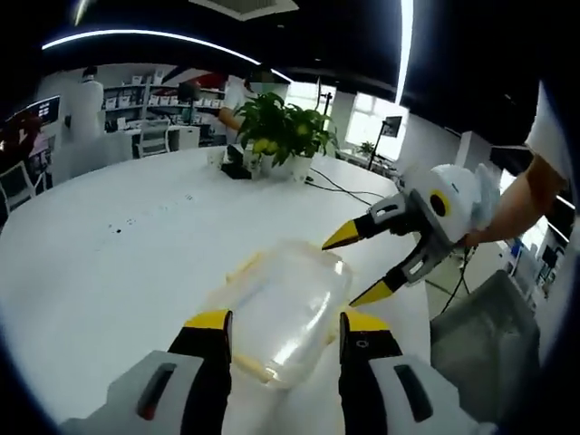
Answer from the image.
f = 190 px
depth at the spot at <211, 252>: 30 cm
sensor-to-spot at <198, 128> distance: 282 cm
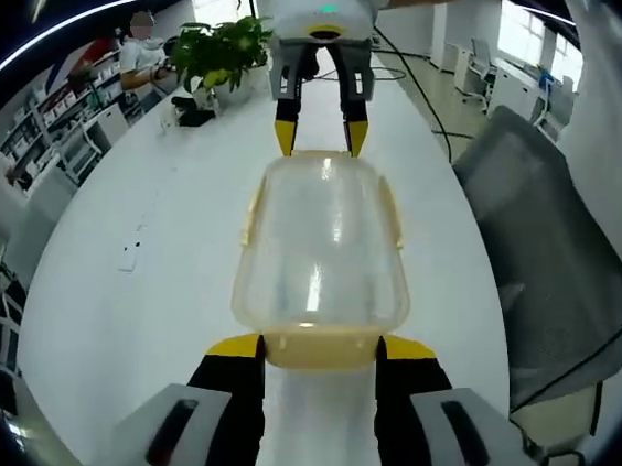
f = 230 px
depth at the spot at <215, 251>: 32 cm
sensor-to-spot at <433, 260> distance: 28 cm
